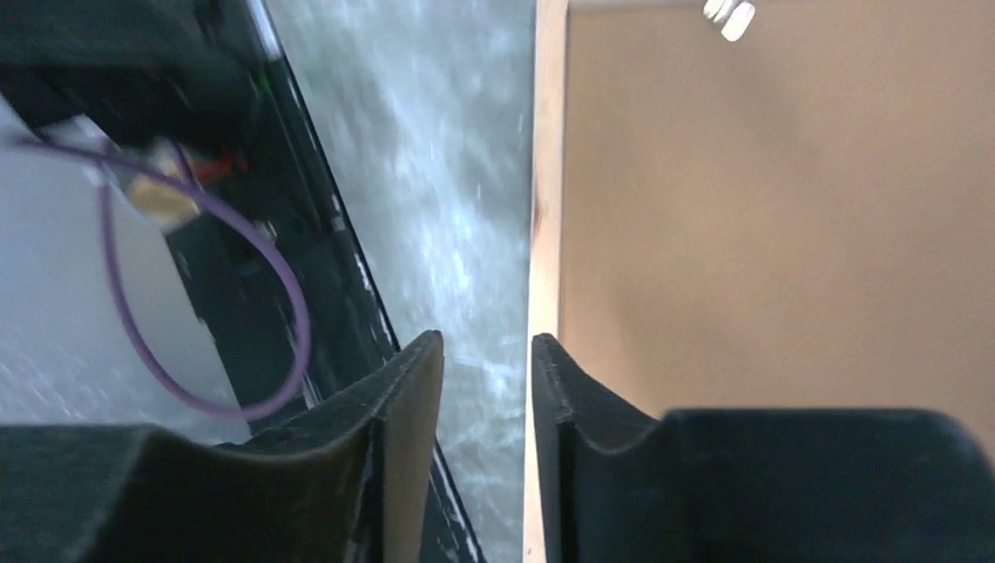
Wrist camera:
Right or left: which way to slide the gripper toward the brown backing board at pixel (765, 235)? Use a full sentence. With the gripper as reference, the brown backing board at pixel (765, 235) sits to the right.
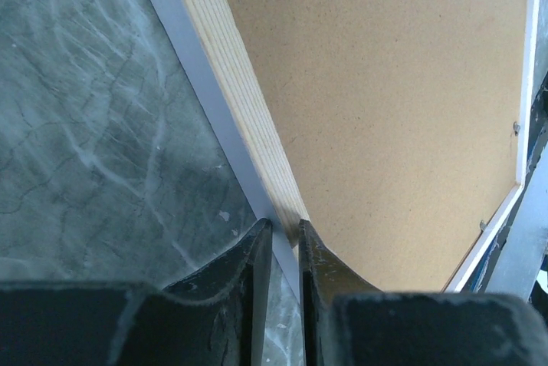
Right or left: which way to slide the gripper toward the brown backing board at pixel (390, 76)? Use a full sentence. With the gripper as reference, the brown backing board at pixel (390, 76) sits to the right.
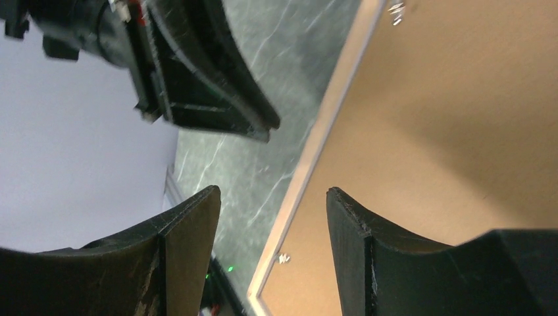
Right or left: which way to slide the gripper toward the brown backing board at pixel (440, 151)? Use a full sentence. With the gripper as reference, the brown backing board at pixel (440, 151) sits to the right.
